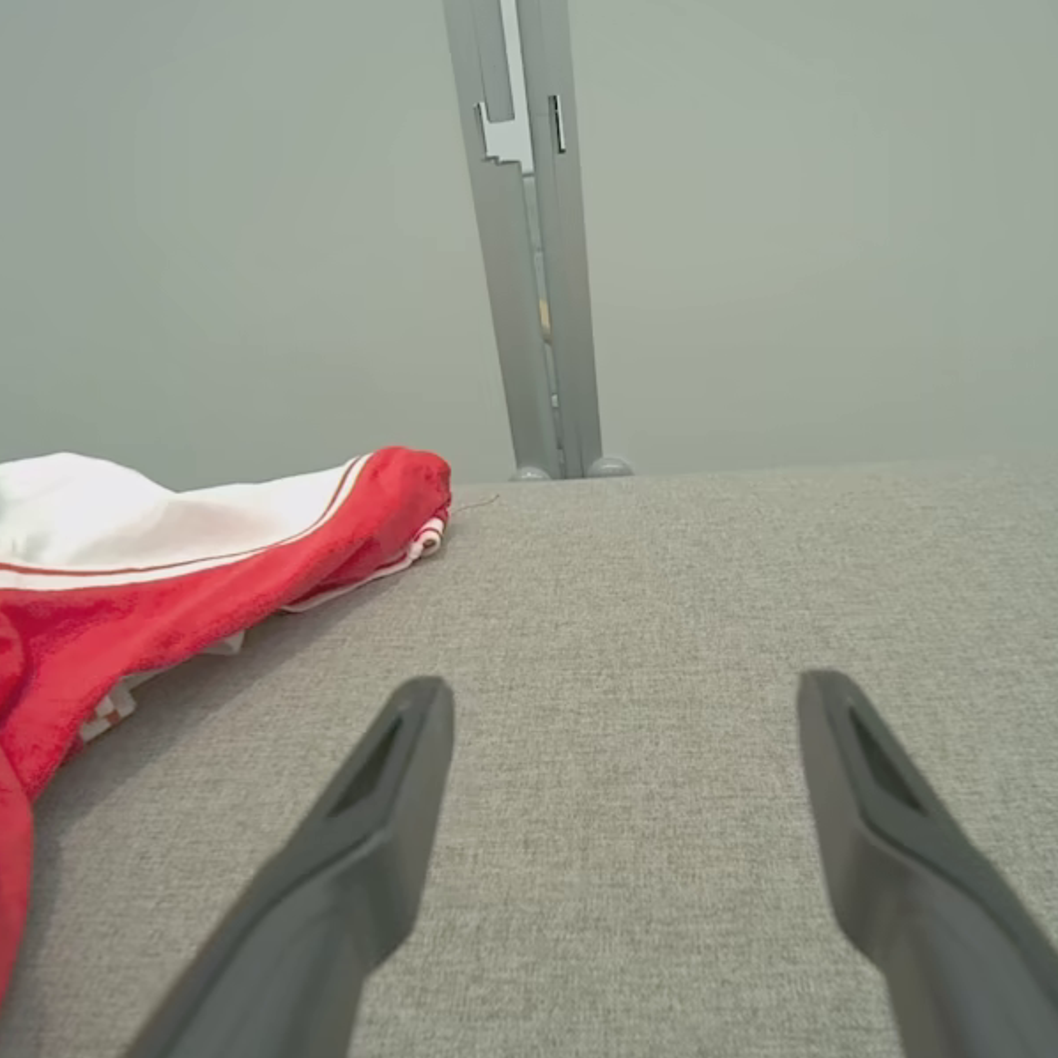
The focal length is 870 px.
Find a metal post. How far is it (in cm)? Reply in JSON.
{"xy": [512, 232], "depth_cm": 63.1}
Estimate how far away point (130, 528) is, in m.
0.293
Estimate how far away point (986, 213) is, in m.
0.613
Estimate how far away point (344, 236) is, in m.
0.632
